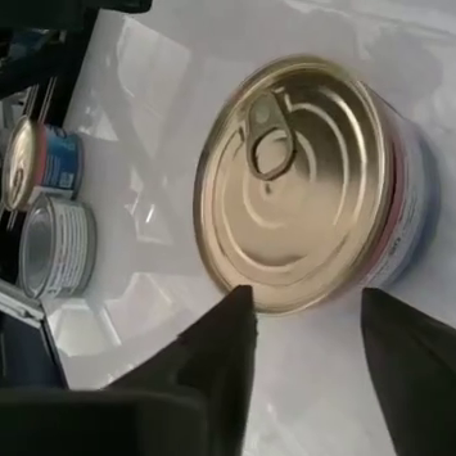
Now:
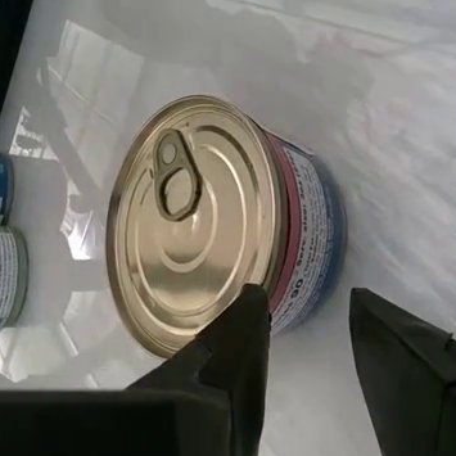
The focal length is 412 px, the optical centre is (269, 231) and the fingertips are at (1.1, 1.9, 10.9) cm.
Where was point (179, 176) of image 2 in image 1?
[273, 136]
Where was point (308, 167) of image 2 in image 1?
[405, 131]
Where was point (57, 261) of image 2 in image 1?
[122, 238]
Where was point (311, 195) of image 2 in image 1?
[412, 155]
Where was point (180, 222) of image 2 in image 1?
[272, 182]
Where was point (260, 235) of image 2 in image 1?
[364, 191]
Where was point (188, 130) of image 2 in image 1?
[285, 91]
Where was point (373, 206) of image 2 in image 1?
out of view
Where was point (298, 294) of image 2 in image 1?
[395, 253]
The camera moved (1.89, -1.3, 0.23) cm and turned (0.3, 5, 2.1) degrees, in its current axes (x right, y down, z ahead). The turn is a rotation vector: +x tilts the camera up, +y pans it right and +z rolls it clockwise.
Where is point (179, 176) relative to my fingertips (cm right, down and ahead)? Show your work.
In image 1: (273, 136)
Lens distortion: small
Without the rotation = (273, 136) rotated by (-0.3, -5, -2.1) degrees = (234, 139)
Disparity in x = 234 − 179 = 55 px
Pixels from centre = 234 − 269 = -35 px
Depth = (focal length × move right − pixels from centre × move ahead) ÷ disparity = (412 × 1.89 − (-35) × 0.23) ÷ 55 = (778.68 − (-8.05)) ÷ 55 = 786.73 ÷ 55 = 14.3 cm
Right of the camera = (x − centre x) × depth ÷ focal length = (179 − 269) × 14.3 ÷ 412 = -3.1 cm
Down from the camera = (y − centre y) × depth ÷ focal length = (176 − 231) × 14.3 ÷ 412 = -1.9 cm
Offset = (right, down, depth) − fingertips = (-3.1, -1.9, 14.3) − (1.1, 1.9, 10.9) = (-4.2, -3.8, 3.4) cm
If I closed now, would that point be between the fingertips? no
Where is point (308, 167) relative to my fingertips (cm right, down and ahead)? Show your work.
In image 1: (405, 131)
Lens distortion: small
Without the rotation = (405, 131) rotated by (-0.3, -5, -2.1) degrees = (362, 132)
Disparity in x = 362 − 308 = 54 px
Pixels from centre = 362 − 269 = 93 px
Depth = (focal length × move right − pixels from centre × move ahead) ÷ disparity = (412 × 1.89 − 93 × 0.23) ÷ 54 = (778.68 − 21.39) ÷ 54 = 757.29 ÷ 54 = 14.0 cm
Right of the camera = (x − centre x) × depth ÷ focal length = (308 − 269) × 14.0 ÷ 412 = 1.3 cm
Down from the camera = (y − centre y) × depth ÷ focal length = (167 − 231) × 14.0 ÷ 412 = -2.2 cm
Offset = (right, down, depth) − fingertips = (1.3, -2.2, 14.0) − (1.1, 1.9, 10.9) = (0.2, -4.1, 3.1) cm
If I closed now, would that point be between the fingertips? no
